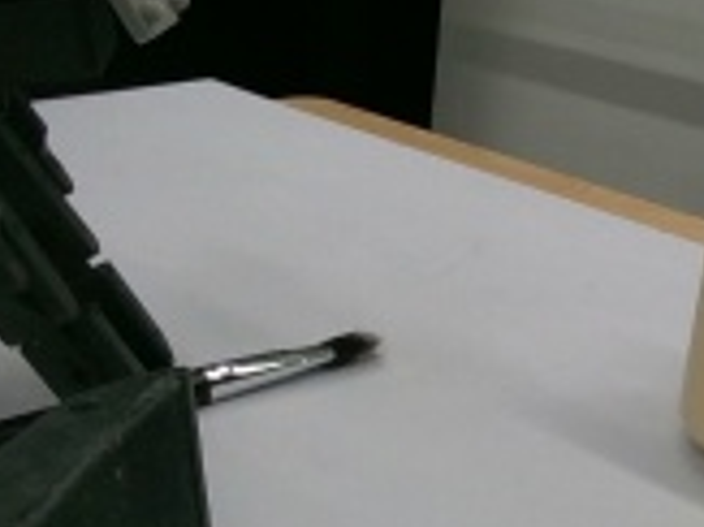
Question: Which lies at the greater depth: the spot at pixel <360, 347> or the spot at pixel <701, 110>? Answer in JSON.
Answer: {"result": "spot at pixel <701, 110>"}

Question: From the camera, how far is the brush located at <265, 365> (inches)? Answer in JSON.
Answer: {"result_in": 13.2}

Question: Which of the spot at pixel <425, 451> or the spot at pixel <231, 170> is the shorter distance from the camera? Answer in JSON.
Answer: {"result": "spot at pixel <425, 451>"}

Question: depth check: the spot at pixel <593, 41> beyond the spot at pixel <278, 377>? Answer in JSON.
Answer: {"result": true}

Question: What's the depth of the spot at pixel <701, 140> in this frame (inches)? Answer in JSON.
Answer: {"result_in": 60.8}

